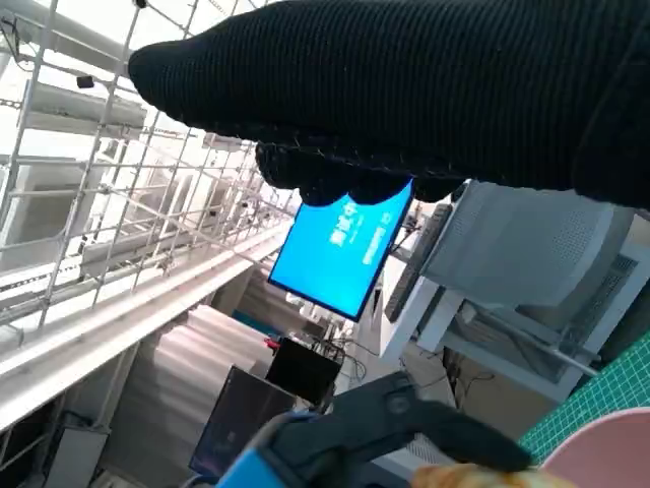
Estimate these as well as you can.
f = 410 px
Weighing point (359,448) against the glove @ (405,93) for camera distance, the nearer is the glove @ (405,93).
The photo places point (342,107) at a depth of 7 centimetres.
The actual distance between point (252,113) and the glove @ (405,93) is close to 3 centimetres.
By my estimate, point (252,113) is 7 centimetres from the camera.
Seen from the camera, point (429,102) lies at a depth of 6 centimetres.
